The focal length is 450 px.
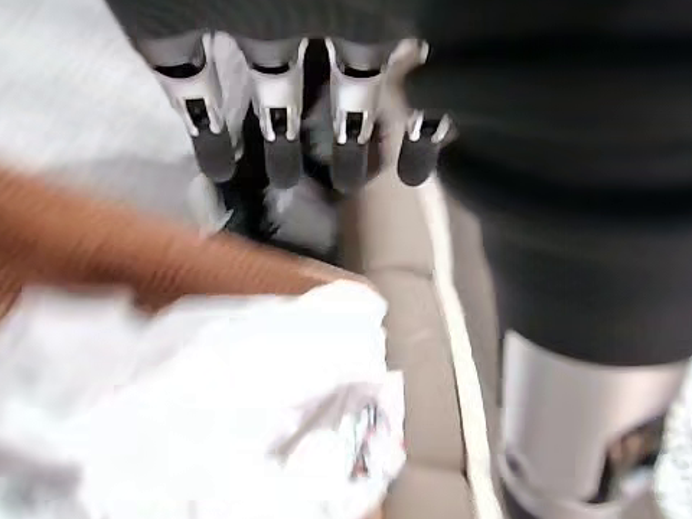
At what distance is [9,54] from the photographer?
27.46 inches

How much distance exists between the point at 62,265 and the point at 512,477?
373 millimetres

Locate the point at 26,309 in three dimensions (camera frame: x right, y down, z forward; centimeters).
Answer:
(-21.0, 3.3, 29.0)

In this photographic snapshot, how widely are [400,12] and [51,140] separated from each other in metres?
0.69

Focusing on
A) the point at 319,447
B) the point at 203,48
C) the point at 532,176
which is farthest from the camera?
the point at 319,447

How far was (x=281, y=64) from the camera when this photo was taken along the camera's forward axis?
135 mm

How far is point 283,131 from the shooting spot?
0.16 meters

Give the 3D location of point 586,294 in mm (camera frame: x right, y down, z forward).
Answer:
(35, 5, 67)

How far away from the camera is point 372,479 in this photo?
279 millimetres

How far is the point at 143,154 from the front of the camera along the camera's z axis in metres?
0.66

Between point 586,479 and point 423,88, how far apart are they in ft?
0.24

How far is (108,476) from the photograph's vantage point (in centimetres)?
23.2

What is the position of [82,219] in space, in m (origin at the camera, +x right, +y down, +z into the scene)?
(-0.197, -0.029, 0.340)

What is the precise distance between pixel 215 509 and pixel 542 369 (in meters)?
0.23

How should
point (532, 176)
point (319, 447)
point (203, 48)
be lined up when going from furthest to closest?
point (319, 447) → point (203, 48) → point (532, 176)

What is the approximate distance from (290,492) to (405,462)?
103 millimetres

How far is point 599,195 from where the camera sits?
5.9cm

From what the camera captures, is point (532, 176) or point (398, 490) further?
point (398, 490)

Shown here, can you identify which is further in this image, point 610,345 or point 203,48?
point 203,48

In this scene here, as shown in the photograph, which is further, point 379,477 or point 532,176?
point 379,477

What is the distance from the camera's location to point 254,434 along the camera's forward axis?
26.8 centimetres

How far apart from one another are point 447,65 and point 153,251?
337mm

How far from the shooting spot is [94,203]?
13.39 inches
